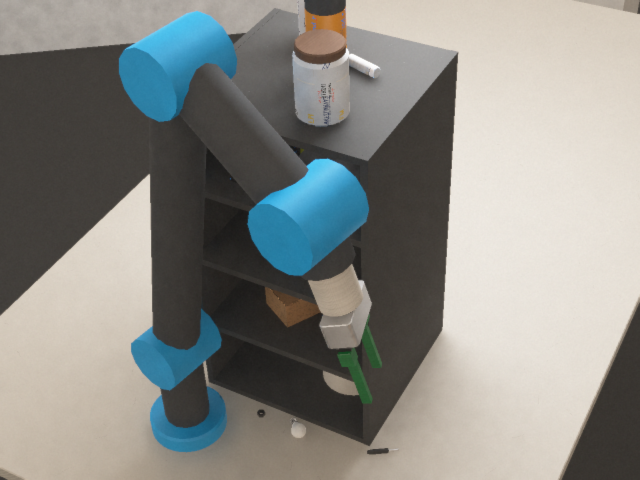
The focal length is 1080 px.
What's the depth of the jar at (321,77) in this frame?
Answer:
Somewhere near 1.48 meters.
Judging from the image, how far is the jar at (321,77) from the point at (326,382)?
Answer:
Looks like 0.68 meters.
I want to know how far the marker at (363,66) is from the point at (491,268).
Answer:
About 0.71 meters apart.
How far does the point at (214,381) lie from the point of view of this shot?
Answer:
Approximately 1.98 meters.
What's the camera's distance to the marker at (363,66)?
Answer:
The marker at (363,66) sits about 1.63 meters away.
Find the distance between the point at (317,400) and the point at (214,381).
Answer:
They're about 0.20 meters apart.
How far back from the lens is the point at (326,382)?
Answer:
Around 1.96 meters.
